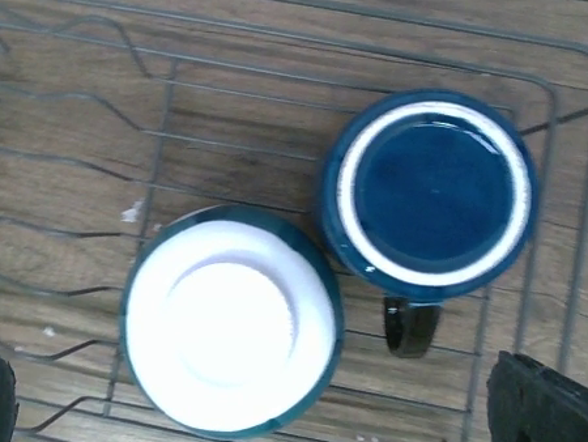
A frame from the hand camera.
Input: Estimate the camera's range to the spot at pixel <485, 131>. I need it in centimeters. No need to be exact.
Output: Its depth is about 20 cm.
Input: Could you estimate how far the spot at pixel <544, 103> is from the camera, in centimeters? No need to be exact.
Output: 31 cm.
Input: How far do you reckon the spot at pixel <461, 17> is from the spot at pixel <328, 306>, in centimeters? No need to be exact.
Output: I get 20 cm.
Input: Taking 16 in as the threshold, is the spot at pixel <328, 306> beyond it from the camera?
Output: no
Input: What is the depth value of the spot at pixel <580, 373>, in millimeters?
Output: 310 mm or so.
